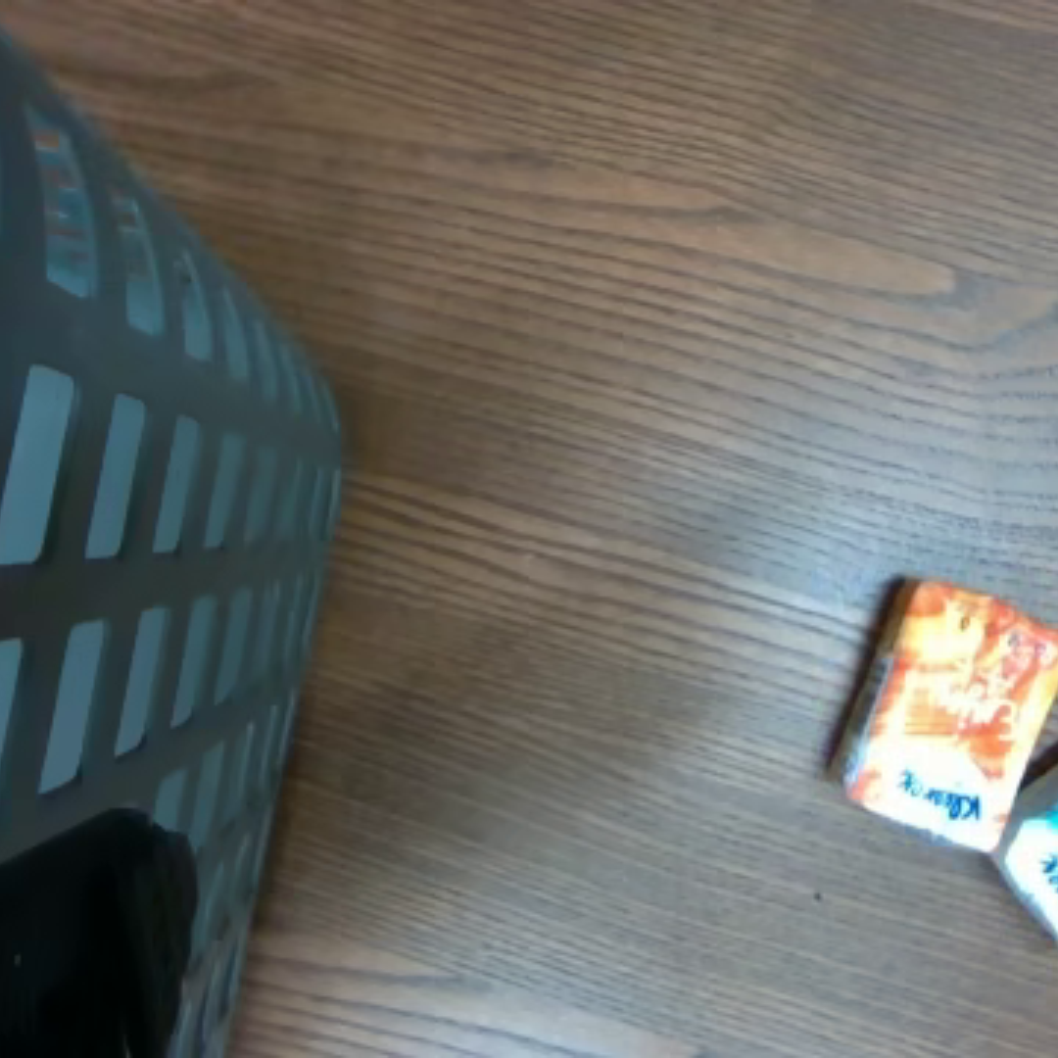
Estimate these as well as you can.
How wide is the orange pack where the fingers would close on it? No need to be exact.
Approx. 2 in
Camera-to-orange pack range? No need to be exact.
Approx. 12 in
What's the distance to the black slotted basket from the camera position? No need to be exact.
Approx. 5 in
